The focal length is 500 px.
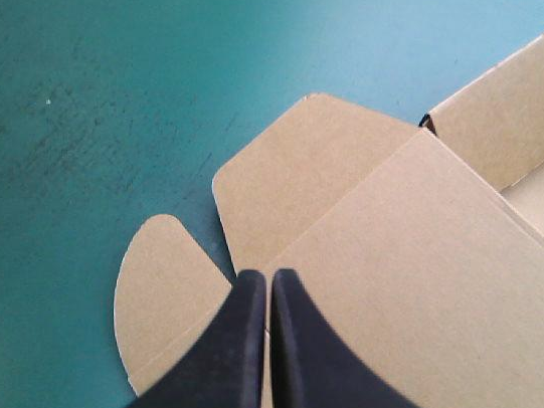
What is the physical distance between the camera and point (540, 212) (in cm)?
44.5

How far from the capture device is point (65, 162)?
45.1 cm

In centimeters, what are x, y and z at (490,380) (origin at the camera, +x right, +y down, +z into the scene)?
(12.6, 10.2, 30.0)

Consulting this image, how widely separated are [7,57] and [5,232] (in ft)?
0.66

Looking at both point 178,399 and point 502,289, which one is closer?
point 178,399

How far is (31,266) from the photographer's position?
15.96 inches

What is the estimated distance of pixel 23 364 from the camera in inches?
14.65

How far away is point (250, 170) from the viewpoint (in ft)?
1.34

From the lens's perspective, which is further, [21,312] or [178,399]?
[21,312]

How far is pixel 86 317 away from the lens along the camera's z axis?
0.39 m

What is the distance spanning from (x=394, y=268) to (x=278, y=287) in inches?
9.33

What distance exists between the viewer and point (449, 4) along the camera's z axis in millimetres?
557

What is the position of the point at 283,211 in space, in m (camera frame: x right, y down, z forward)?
(0.008, 0.006, 0.379)

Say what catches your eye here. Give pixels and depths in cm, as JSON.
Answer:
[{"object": "lid", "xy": [422, 257], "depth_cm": 33.2}]

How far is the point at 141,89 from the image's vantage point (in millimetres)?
492

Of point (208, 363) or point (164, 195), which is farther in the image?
point (164, 195)

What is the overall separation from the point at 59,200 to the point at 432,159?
31.1cm

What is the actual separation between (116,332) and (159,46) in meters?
0.30
